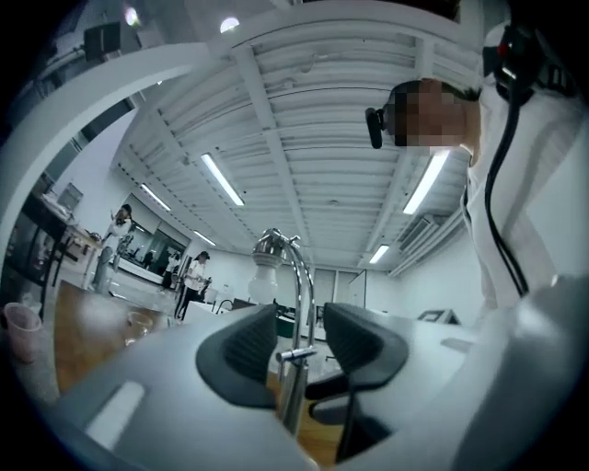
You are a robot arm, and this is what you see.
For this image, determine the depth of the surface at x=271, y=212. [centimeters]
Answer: 320.2 cm
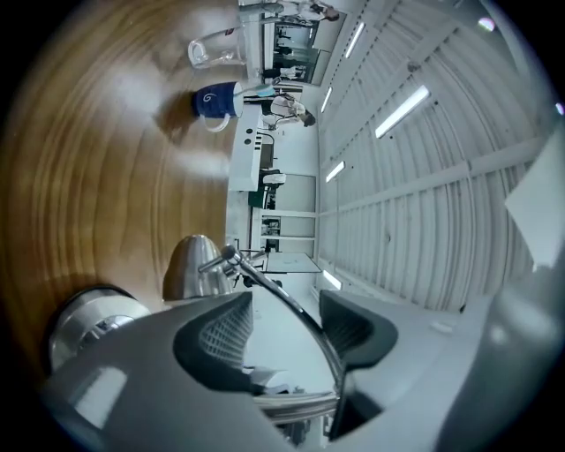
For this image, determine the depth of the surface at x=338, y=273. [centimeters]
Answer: 321.2 cm
